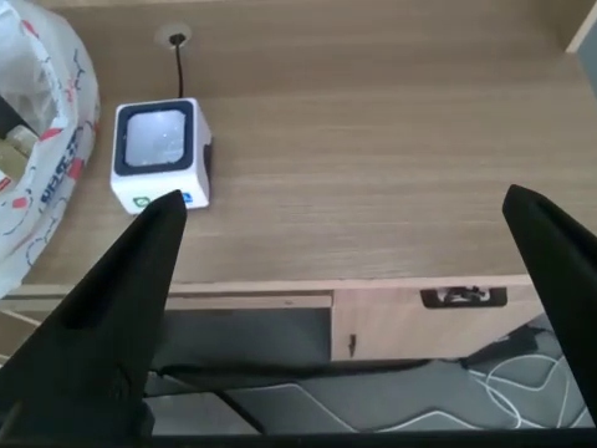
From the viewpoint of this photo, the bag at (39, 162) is 16.9 in away.
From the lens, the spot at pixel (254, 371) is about 40.2 in away.
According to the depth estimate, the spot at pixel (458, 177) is 18.8 in from the camera.
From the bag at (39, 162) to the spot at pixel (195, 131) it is 6.5 in.
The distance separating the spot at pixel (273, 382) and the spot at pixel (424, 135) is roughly 29.4 in.
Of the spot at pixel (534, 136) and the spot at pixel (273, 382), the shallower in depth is the spot at pixel (534, 136).
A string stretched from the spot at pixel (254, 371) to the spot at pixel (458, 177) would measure 29.7 in.
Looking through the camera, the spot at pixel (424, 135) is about 19.9 in away.
